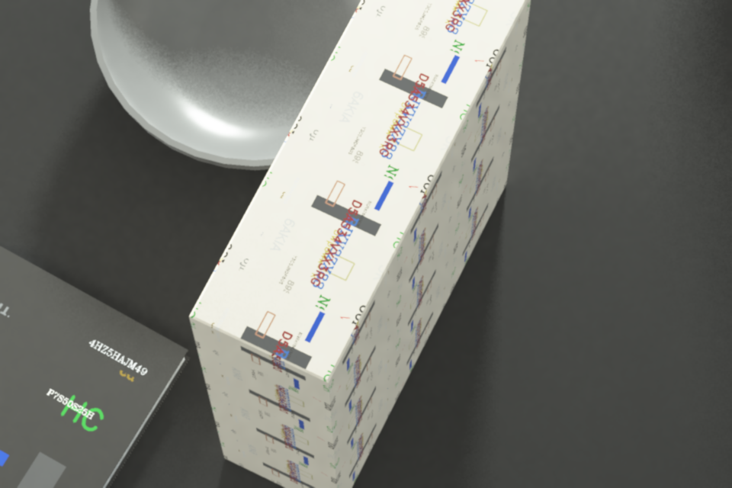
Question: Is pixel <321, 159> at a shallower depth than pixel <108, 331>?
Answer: yep

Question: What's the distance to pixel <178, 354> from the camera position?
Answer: 108.2cm

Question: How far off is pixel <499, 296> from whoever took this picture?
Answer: 110.3cm

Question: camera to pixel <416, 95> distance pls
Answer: 91.1cm

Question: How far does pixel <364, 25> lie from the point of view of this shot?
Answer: 92.1cm

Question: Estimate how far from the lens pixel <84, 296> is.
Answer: 109.1cm

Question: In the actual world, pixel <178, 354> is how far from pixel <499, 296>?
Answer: 14.9cm

